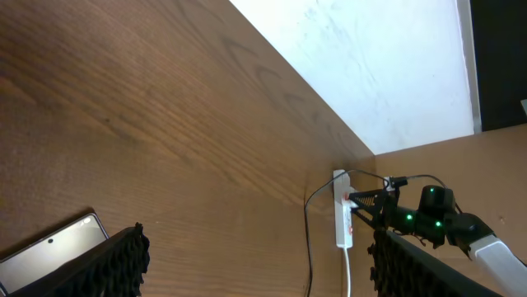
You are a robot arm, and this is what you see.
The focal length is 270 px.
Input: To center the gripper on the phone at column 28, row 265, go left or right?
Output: To center on the phone at column 28, row 265, the arm must translate left.
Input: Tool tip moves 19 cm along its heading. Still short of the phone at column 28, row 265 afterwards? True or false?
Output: false
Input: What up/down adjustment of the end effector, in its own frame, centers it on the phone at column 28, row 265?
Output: In gripper coordinates, the vertical correction needed to align with the phone at column 28, row 265 is 10.8 cm down.
